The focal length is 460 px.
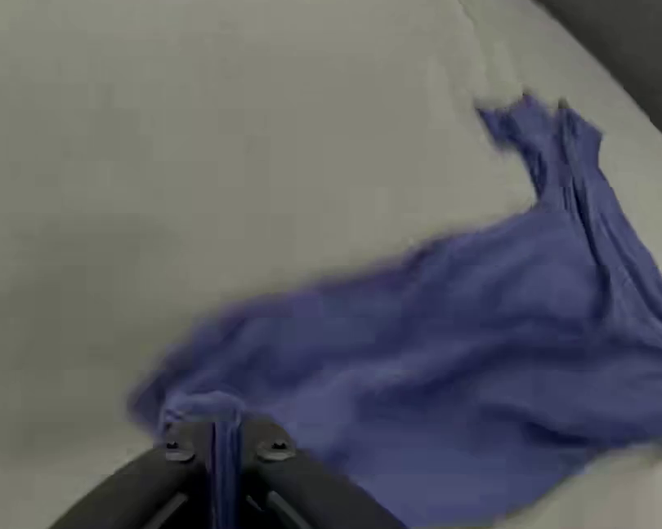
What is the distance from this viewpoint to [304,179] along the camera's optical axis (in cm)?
34.6

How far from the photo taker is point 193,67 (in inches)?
14.88

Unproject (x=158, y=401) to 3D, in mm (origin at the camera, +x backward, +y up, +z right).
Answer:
(-216, -70, -83)

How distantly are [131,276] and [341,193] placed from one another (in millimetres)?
172

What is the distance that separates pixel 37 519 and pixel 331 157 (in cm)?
32.0

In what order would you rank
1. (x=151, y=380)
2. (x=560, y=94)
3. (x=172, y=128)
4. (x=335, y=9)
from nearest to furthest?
(x=151, y=380) < (x=172, y=128) < (x=335, y=9) < (x=560, y=94)

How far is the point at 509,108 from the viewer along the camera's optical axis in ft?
1.81

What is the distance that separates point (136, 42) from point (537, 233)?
0.41 m

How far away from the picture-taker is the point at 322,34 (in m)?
0.50

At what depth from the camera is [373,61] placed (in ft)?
1.64

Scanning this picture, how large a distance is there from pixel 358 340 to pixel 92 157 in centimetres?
21.3

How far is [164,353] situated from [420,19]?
2.065 ft

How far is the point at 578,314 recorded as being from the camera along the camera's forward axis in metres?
0.37

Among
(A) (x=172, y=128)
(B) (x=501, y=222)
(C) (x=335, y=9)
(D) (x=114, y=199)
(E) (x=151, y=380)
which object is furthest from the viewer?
(C) (x=335, y=9)

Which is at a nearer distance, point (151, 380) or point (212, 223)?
point (151, 380)

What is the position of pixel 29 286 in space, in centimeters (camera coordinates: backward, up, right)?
(-21.7, -1.5, -16.2)

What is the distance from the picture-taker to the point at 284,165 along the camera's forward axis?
34.6 cm

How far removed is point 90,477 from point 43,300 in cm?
9.9

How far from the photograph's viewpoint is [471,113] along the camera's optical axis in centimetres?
51.2

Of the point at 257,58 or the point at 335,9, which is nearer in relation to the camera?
the point at 257,58

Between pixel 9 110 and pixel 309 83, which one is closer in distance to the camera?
pixel 9 110

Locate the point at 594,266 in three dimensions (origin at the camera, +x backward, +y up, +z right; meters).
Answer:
(-0.415, -0.008, 0.257)

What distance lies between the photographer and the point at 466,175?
431 millimetres
